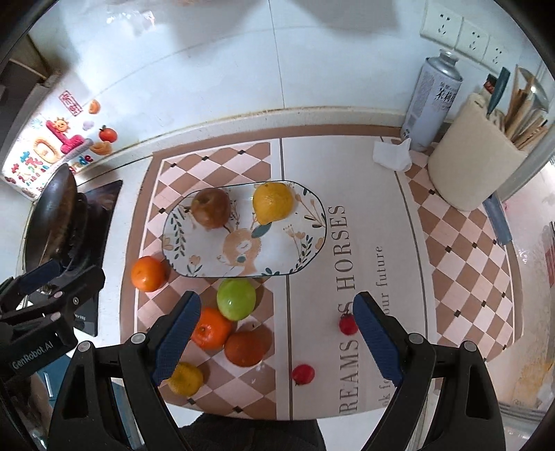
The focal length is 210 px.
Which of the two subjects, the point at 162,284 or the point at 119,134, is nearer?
the point at 162,284

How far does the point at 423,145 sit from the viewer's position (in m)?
0.36

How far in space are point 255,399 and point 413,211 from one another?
16.68 inches

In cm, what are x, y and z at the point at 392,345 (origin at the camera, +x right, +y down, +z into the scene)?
(4.5, 4.2, 6.6)

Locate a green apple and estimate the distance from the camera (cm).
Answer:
[236, 299], 27.6 cm

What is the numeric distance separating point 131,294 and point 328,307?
0.37 metres

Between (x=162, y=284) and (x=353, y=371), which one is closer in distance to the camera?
(x=353, y=371)

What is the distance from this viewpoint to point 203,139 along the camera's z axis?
1.501 ft

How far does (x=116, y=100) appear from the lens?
0.985 feet

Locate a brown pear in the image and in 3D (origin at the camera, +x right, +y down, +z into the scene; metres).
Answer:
[211, 207], at (-0.099, -0.043, 0.315)

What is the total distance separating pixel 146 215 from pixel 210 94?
0.29 m

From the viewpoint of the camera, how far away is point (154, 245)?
0.38 metres

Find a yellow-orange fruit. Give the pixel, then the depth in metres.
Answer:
[186,379], 0.240 metres

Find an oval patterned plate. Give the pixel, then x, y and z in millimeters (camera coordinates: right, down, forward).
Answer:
(298, 239), at (36, 6, 337)

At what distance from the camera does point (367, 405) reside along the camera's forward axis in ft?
0.77

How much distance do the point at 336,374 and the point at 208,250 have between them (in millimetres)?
289

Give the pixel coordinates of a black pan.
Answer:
[52, 222]

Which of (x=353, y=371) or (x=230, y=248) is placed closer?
(x=353, y=371)

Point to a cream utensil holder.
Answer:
(475, 163)

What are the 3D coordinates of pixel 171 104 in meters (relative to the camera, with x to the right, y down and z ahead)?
(-0.224, -0.282, 0.357)

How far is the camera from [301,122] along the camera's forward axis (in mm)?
428

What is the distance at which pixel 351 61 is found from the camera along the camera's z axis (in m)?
0.28

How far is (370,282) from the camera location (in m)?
0.31
